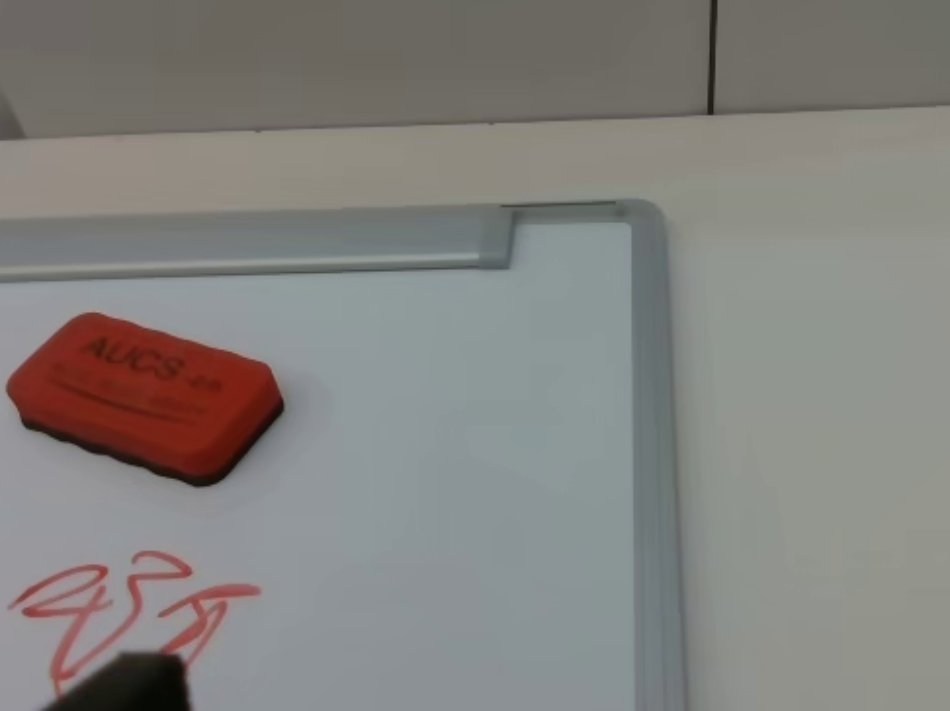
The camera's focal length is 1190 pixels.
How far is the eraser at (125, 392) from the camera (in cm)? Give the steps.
Physical span ~ 10.6 cm
Opposite edges: (26, 362), (261, 433)
Apparent span = sqrt((261 - 26)**2 + (433 - 362)**2) = 245 px
Depth = focal length * physical span / apparent span = 1190 * 10.6 / 245 = 51.5 cm
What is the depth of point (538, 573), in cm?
45.1
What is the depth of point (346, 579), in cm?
45.1
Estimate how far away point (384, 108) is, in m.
0.685
